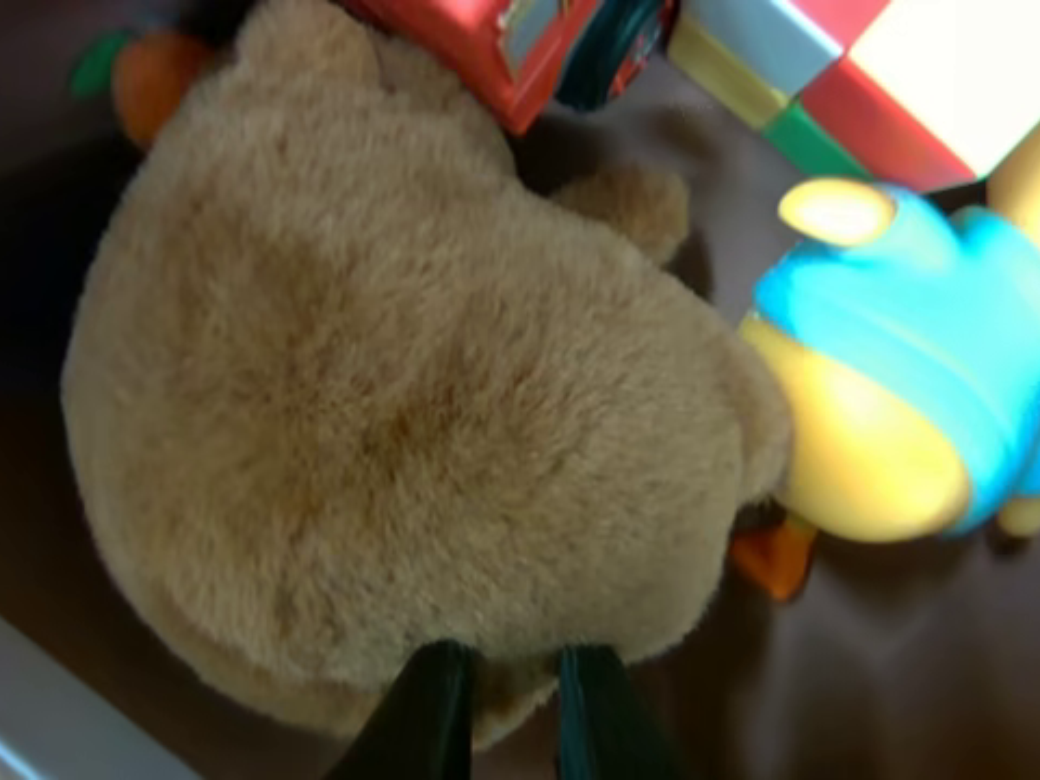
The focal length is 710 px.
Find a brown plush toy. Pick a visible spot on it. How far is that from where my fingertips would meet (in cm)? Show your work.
Where the fingertips would meet: at (518, 645), depth ≈ 9.5 cm
Brown plush toy: at (427, 423), depth ≈ 8.1 cm
Forward = object depth - fingertip depth = 8.1 - 9.5 = -1.4 cm
Right of the fingertips ≈ -1.0 cm
Down from the fingertips ≈ -3.1 cm
Distance = √(forward² + right² + down²) = √((-1.4)² + (-1.0)² + (-3.1)²) = 3.5 cm
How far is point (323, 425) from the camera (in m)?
0.081
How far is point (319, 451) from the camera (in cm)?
8.1
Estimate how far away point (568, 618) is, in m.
0.082
